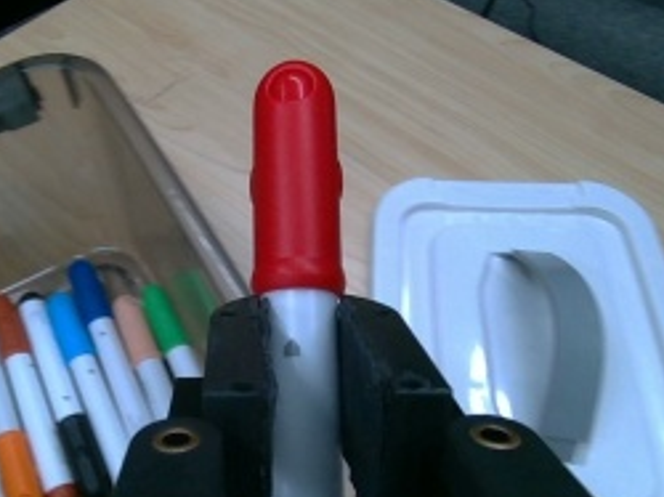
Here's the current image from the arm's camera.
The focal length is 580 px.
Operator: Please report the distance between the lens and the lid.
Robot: 27.3 centimetres
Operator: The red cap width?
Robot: 1.9 centimetres
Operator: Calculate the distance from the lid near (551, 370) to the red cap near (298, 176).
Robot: 21.7 centimetres
